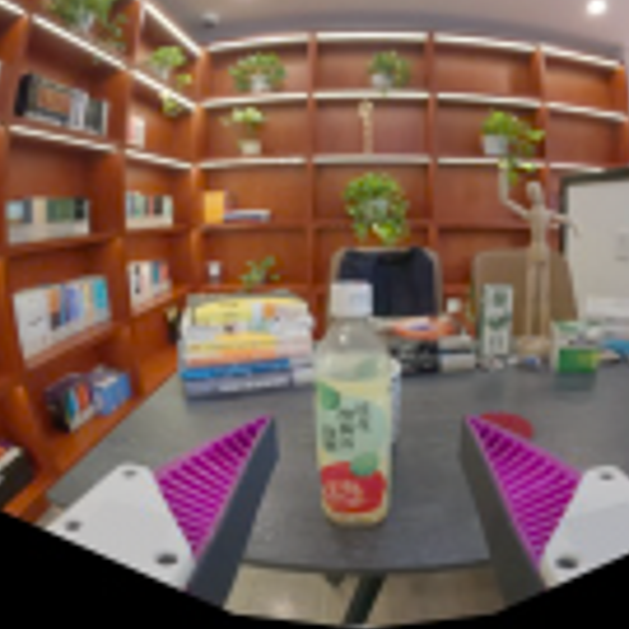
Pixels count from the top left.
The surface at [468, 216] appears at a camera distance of 2.54 m.
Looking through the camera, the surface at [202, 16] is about 2.19 m away.
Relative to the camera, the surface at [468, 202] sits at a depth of 2.52 m.
